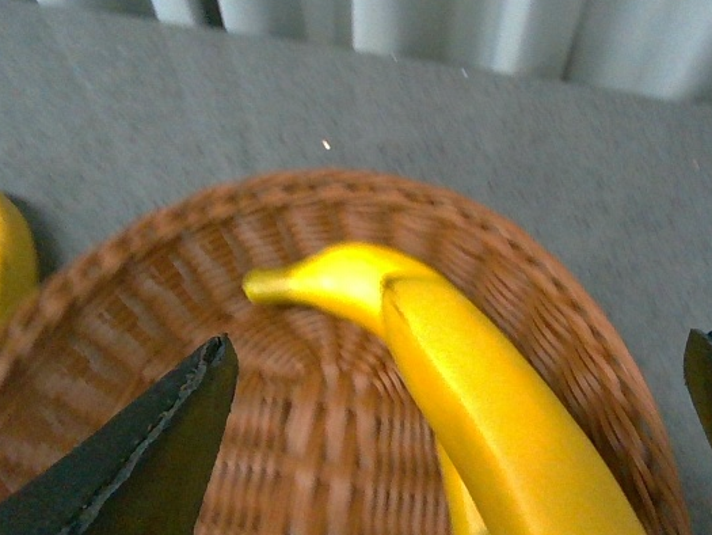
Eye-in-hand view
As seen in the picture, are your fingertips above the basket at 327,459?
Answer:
yes
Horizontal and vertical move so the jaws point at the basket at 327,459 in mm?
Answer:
left by 39, then down by 131
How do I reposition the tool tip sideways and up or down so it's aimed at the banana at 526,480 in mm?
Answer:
right by 28, then down by 69
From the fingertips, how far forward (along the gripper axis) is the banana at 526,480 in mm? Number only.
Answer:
20
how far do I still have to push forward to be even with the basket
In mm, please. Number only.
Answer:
72
